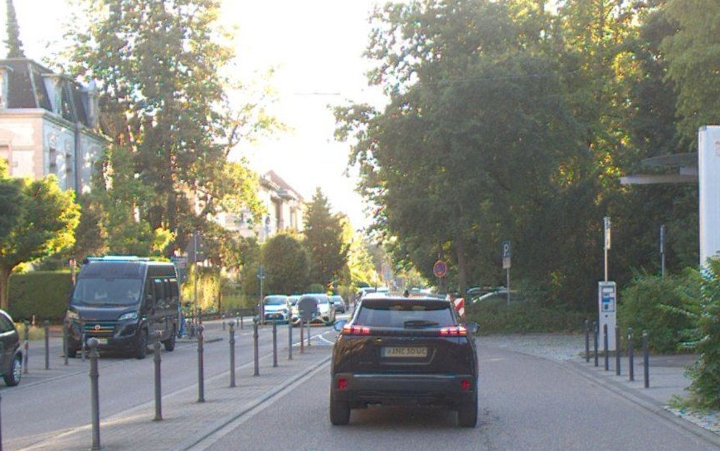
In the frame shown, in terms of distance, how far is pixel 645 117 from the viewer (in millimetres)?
45765

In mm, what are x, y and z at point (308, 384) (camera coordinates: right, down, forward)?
(-861, 2540, 22496)

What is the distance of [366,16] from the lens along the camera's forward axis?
173 ft

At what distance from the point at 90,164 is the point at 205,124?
701 centimetres

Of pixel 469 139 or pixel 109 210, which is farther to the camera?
pixel 109 210

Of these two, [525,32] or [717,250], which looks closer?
[717,250]

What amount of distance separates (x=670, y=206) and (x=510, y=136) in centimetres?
715

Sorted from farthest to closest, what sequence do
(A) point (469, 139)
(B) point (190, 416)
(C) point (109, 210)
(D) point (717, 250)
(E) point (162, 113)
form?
(E) point (162, 113)
(C) point (109, 210)
(A) point (469, 139)
(D) point (717, 250)
(B) point (190, 416)

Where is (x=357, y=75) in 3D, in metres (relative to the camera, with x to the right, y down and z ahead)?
(-0.08, -5.46, 52.05)

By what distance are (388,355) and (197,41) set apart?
6801 centimetres

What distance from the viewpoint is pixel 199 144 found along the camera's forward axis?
80.6 metres

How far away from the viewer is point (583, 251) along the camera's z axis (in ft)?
161

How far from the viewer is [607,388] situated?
73.4ft

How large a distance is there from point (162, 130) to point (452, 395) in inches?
2631

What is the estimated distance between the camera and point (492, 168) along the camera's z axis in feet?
194

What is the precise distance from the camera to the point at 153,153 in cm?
7989

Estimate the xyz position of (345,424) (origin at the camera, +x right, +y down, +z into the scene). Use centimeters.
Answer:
(-17, 217, 1541)

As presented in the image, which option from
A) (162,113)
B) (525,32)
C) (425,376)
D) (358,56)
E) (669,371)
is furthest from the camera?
(162,113)

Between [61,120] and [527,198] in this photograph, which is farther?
[61,120]

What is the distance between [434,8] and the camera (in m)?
51.4

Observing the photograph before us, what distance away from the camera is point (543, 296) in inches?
1978

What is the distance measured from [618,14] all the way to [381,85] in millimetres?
12238

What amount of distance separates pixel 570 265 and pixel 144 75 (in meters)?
37.1
